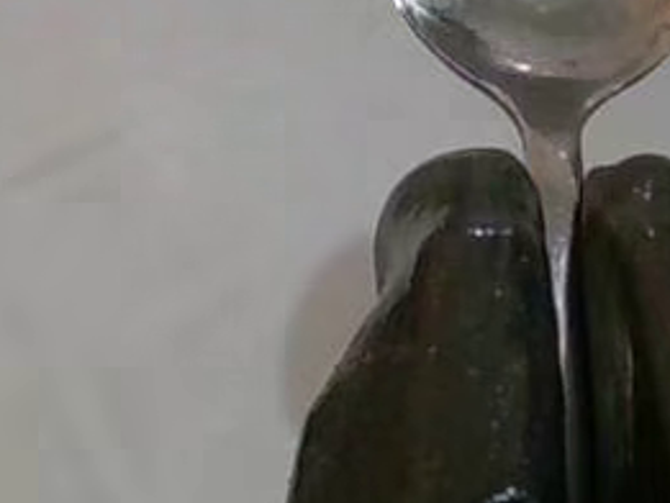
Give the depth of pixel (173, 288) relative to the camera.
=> approximately 0.186 m
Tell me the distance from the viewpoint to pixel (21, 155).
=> approximately 0.225 m
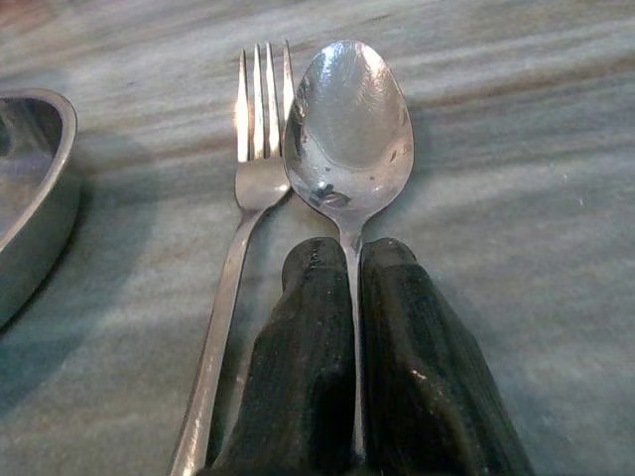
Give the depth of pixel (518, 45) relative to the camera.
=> approximately 0.145 m
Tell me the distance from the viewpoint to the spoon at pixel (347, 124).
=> approximately 0.130 m
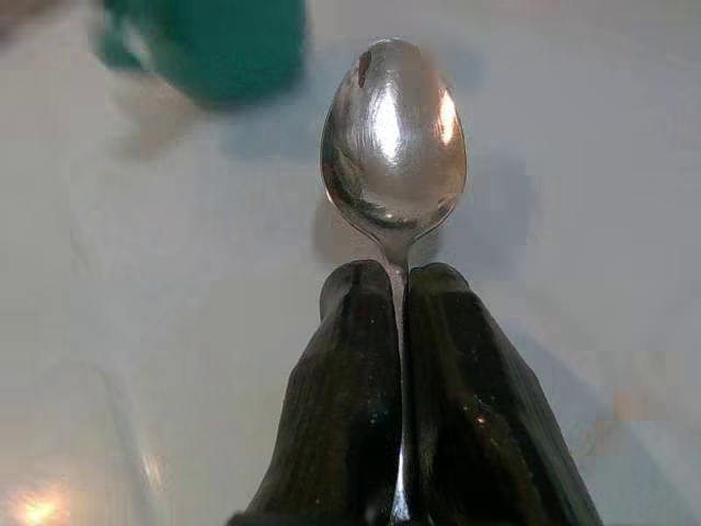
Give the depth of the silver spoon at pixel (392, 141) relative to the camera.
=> approximately 0.118 m
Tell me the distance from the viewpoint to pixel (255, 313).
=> approximately 0.123 m
